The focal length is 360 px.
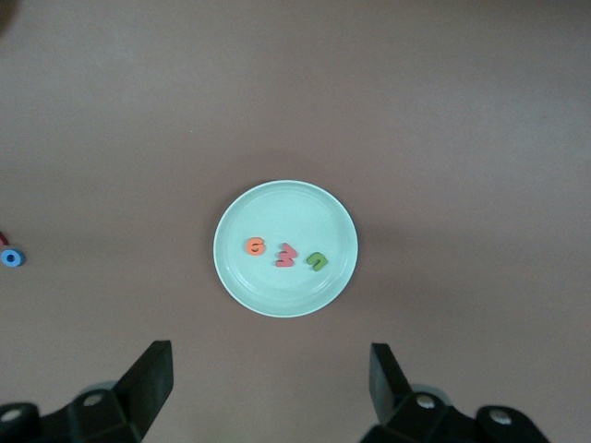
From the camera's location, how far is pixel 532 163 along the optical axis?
0.512 meters

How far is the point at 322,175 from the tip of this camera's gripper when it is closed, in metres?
0.358

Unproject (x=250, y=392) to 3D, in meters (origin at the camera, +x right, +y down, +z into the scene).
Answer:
(-0.075, 0.272, 0.570)

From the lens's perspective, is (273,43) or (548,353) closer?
(273,43)

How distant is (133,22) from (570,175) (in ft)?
2.080

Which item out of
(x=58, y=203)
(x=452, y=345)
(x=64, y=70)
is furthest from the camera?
(x=452, y=345)

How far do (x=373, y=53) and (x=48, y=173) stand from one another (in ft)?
1.501

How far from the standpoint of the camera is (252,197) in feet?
1.587

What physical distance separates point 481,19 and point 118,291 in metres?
0.622

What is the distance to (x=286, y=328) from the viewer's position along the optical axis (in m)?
0.547

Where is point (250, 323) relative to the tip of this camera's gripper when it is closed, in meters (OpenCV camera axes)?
(-0.061, 0.093, 0.378)

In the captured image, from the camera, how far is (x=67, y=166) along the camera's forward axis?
47.1 cm

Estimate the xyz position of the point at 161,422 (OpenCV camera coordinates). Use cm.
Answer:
(-22.1, 32.2, 57.2)

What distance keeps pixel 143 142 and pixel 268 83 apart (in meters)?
0.182

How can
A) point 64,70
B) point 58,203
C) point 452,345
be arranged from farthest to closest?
point 452,345 > point 58,203 > point 64,70

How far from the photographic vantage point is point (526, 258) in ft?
1.791

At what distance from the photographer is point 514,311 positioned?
566 millimetres

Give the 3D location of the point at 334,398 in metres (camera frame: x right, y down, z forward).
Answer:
(0.060, 0.287, 0.582)

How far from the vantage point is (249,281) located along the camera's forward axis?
520mm

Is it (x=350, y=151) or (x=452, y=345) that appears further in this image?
(x=452, y=345)

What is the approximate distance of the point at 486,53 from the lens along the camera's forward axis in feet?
1.550

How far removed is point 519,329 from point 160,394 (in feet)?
2.004

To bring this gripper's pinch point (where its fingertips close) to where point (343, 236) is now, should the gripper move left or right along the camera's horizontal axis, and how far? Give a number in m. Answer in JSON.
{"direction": "right", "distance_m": 0.075}

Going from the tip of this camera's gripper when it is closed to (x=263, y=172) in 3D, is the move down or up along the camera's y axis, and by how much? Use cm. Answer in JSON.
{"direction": "up", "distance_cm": 12.9}

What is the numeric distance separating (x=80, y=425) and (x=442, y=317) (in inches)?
21.80

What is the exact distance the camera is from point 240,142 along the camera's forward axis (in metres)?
0.478

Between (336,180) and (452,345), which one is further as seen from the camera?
(452,345)
